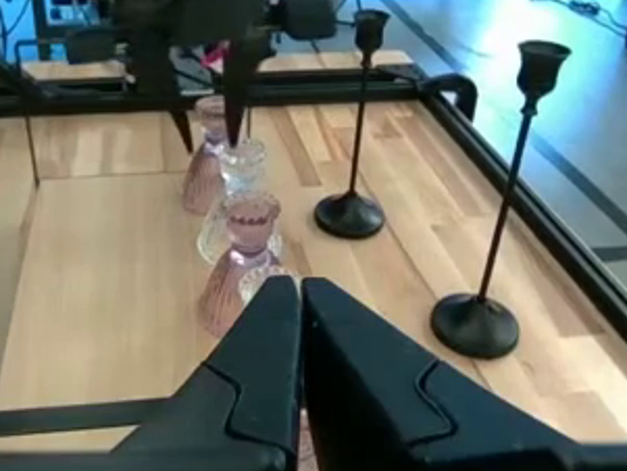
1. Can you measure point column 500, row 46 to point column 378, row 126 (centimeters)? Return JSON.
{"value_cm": 293.1}
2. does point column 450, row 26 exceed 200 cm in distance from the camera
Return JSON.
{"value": true}
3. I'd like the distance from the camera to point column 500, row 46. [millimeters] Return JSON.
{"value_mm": 3533}
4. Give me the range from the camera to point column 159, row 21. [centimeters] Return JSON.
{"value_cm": 41.9}
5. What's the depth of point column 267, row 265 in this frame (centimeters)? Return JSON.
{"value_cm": 46.1}
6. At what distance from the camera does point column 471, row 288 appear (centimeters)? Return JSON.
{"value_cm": 60.8}
